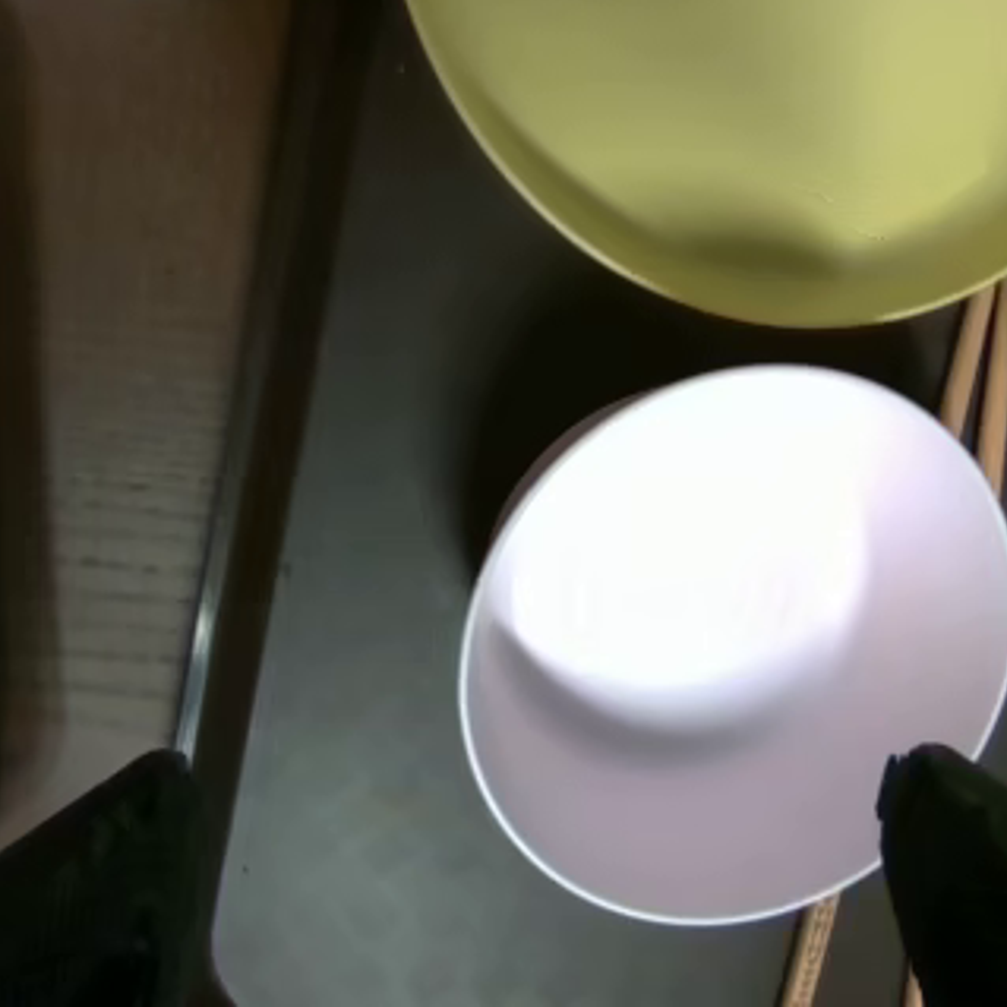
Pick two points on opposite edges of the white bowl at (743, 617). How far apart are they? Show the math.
Physical size ≈ 11.9 cm
Edge pixels: (538, 861), (929, 420)
Apparent size = √((929 - 538)² + (861 - 420)²) = 589 px
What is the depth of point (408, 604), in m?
0.24
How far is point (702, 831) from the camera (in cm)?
23.9
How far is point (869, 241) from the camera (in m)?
0.24
